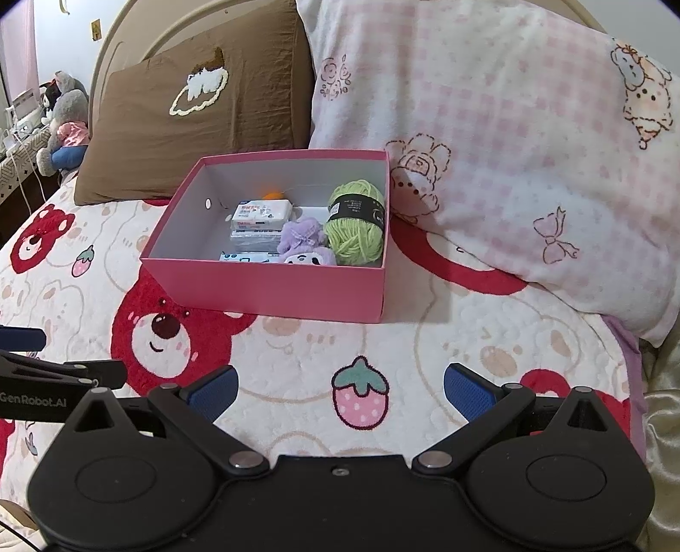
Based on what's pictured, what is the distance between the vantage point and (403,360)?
344 millimetres

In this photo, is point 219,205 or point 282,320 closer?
point 282,320

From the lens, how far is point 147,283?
433mm

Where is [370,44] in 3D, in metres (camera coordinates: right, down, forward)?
(0.039, -0.305, 0.339)

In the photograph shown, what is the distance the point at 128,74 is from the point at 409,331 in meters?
0.866

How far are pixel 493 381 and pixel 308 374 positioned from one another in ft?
0.687

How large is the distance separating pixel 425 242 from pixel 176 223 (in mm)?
353

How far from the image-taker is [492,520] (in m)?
0.036

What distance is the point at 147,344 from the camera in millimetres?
368

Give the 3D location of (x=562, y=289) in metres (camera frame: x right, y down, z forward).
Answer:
(0.299, 0.013, 0.355)

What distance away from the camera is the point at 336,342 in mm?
365

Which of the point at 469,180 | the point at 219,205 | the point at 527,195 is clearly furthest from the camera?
the point at 219,205

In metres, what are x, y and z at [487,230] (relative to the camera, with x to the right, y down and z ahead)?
(0.197, -0.063, 0.394)

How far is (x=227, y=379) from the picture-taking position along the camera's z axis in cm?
11.2

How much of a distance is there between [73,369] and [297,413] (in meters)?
0.240

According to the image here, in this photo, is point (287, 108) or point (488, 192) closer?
point (488, 192)

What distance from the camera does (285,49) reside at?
1.335 feet

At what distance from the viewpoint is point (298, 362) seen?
1.162ft

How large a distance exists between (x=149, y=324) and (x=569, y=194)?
22.87 inches

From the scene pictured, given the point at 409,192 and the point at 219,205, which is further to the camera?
the point at 219,205

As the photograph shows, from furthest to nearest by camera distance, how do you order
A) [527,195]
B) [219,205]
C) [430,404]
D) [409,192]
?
[219,205], [409,192], [527,195], [430,404]

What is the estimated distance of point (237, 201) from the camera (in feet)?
1.662

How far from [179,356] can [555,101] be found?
561 millimetres
